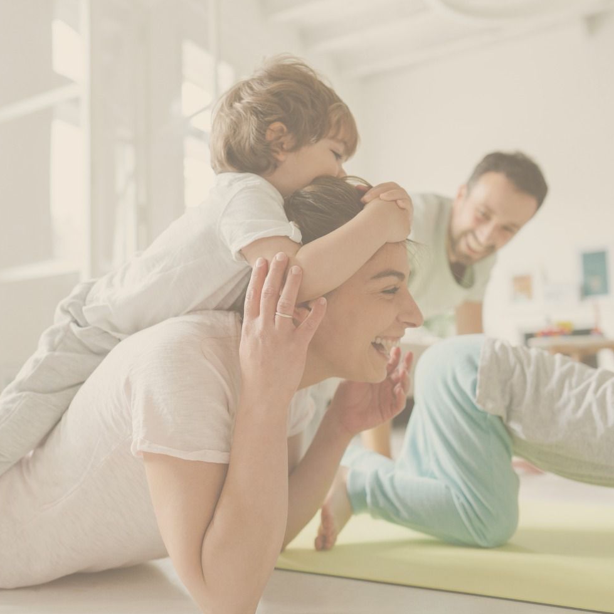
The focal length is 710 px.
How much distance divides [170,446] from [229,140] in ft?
2.23

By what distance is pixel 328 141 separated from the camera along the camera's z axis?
133 cm

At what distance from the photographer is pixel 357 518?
177 centimetres

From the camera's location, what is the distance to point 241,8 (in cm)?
570

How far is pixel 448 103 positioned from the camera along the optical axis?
7.02m

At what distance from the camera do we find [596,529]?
1603 mm

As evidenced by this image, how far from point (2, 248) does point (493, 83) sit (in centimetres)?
519

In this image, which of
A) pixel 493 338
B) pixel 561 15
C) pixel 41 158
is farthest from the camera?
pixel 561 15

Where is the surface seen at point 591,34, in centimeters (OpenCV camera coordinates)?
(257, -247, 640)

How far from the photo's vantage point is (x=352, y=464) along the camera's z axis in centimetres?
166

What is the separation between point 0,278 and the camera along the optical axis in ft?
9.65

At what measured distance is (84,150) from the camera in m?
2.64

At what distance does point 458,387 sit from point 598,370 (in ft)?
0.89

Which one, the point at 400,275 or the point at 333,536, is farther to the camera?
the point at 333,536

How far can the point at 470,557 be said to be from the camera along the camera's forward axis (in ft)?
4.44

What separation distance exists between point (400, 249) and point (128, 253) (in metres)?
2.44

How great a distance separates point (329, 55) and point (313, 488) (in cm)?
637

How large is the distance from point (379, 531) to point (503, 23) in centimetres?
467

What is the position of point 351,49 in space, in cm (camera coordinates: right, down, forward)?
(43, -250, 690)

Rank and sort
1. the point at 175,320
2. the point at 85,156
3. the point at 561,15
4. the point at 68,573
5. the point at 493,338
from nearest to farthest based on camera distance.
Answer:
the point at 175,320 → the point at 68,573 → the point at 493,338 → the point at 85,156 → the point at 561,15

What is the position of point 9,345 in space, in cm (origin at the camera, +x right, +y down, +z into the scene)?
(-130, 17, 310)

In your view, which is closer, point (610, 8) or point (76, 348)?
point (76, 348)

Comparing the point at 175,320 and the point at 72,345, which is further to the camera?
the point at 72,345
